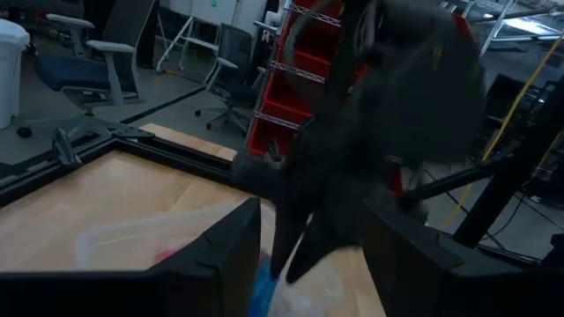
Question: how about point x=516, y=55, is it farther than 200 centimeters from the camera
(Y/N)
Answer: Y

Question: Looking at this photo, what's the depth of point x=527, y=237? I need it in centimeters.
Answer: 295.4 centimeters

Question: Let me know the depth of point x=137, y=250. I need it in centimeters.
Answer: 35.7 centimeters

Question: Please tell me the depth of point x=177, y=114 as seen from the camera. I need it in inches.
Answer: 117.4 inches

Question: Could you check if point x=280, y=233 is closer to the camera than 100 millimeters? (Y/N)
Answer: N

